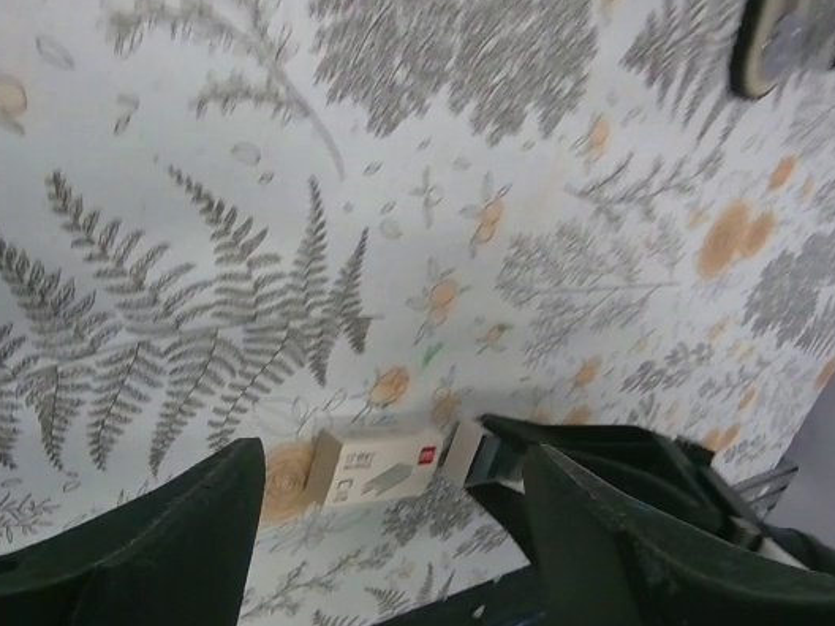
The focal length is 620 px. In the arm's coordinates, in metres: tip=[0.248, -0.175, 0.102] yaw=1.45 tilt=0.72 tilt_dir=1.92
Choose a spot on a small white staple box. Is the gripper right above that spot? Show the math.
Small white staple box: pixel (388, 462)
Where the gripper would land: (244, 328)
Offset right in the image ~ 0.046 m
Offset up in the image ~ -0.070 m
Image right, in the arm's axes = (cos(yaw), sin(yaw)) = (cos(1.45), sin(1.45)) = (0.121, 0.993)
Image up, in the arm's axes = (-sin(yaw), cos(yaw)) = (-0.993, 0.121)
Move = offset right * image right + offset up * image up = 0.046 * (0.121, 0.993) + (-0.070) * (-0.993, 0.121) = (0.075, 0.037) m
Goal = tip + move = (0.248, -0.175) + (0.075, 0.037) = (0.323, -0.138) m
Length of the move = sqrt(0.075**2 + 0.037**2) = 0.084 m
Lined up (within 0.02 m)? 0.084 >= 0.02, so no
